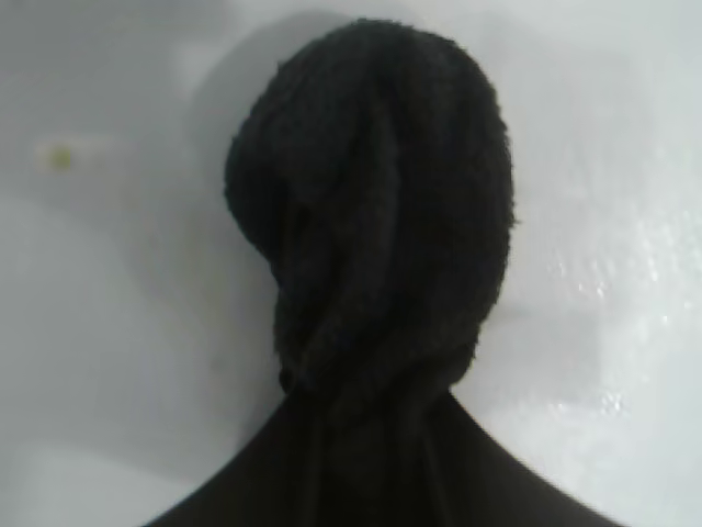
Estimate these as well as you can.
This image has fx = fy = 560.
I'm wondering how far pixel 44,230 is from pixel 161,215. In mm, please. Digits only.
27

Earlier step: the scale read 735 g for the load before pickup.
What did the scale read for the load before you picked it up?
735 g

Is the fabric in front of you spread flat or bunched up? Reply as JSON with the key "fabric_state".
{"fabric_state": "bunched up"}

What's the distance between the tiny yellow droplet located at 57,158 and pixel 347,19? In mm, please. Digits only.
72

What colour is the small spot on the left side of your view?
Yellowish green

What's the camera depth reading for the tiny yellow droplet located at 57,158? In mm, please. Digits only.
128

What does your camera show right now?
A dark, fuzzy piece of cloth is bunched up in front of a pale, shiny surface, with dark gripper parts at the bottom edge and a small yellowish spot off to the left.

